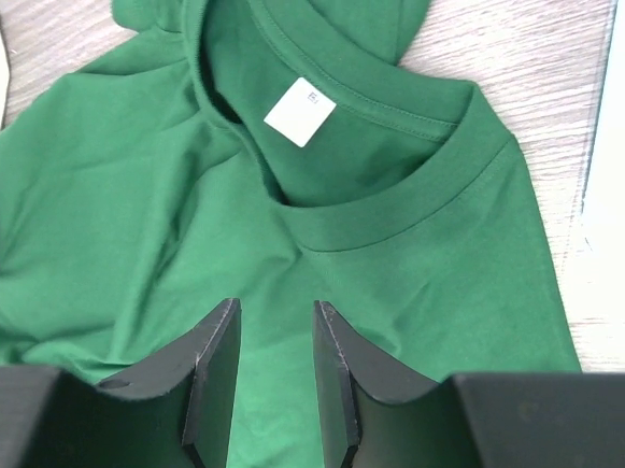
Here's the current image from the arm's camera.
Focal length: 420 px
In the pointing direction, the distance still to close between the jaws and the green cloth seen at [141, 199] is 6.6 in.
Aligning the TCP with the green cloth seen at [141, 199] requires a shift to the left.
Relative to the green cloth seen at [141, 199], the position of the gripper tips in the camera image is lower.
